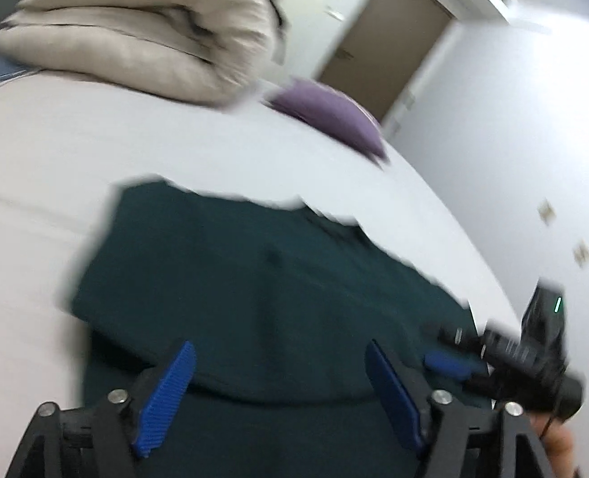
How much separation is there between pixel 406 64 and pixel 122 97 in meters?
3.043

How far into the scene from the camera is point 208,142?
450 millimetres

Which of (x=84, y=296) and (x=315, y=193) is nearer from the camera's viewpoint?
(x=84, y=296)

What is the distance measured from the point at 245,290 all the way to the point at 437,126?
2.639 meters

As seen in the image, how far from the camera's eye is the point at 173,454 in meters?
0.120

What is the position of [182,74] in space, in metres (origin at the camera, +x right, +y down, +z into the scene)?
(-0.242, -0.375, 0.503)

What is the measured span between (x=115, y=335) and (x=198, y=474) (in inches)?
4.08

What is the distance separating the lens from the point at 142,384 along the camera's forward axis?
0.073 meters

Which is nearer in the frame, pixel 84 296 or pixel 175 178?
pixel 84 296

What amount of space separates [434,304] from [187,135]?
0.508m

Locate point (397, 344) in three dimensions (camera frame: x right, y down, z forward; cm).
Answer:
(12.2, 12.0, 29.1)

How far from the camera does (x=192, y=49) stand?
52.4cm

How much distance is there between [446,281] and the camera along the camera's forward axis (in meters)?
0.525

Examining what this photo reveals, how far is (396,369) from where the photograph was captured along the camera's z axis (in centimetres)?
8.7

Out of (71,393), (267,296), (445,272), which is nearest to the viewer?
(71,393)

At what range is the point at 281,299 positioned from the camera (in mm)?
256

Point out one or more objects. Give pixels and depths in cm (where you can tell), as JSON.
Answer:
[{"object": "white bed", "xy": [10, 225]}, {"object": "brown door", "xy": [387, 41], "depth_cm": 228.4}, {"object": "purple cushion", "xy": [333, 113], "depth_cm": 84.0}, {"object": "folded beige duvet", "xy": [143, 32]}, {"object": "dark green sweater", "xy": [261, 288], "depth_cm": 25.5}]

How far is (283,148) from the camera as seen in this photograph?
0.594 metres
